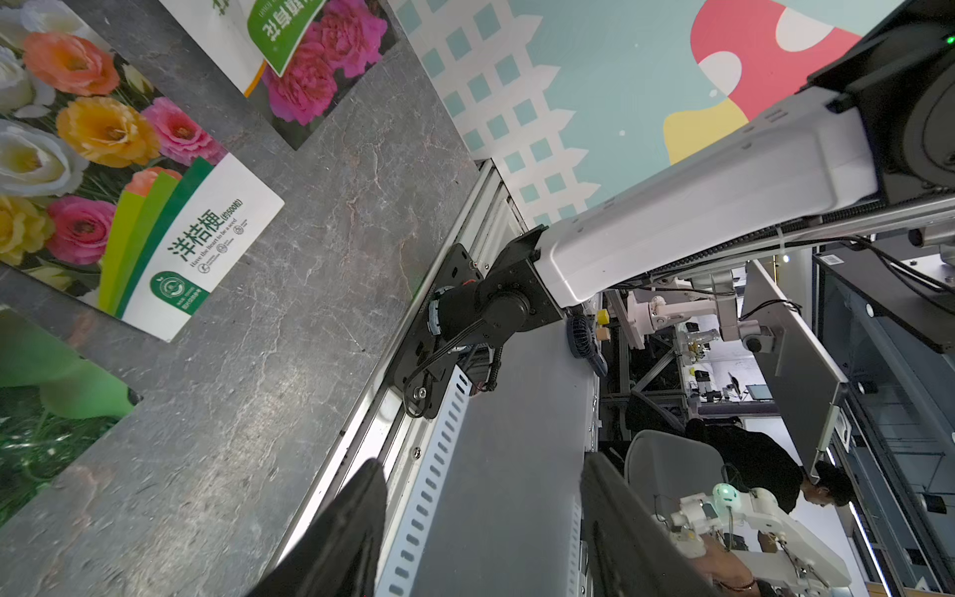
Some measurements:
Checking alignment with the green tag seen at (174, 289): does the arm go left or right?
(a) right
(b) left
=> (b)
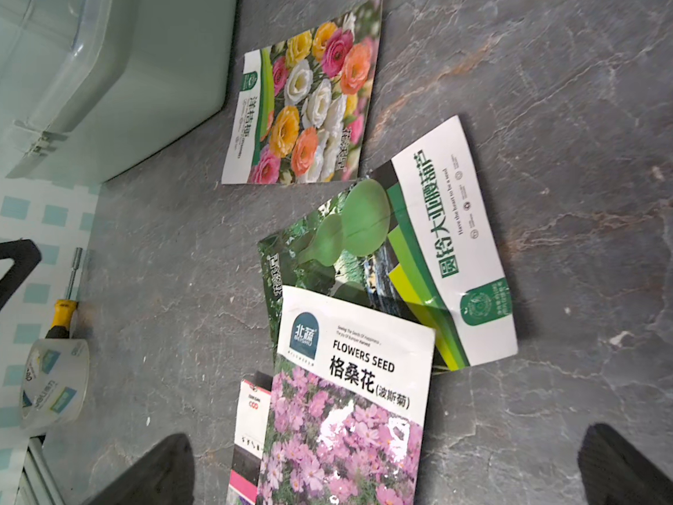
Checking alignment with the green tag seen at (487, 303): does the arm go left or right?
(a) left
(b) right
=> (b)
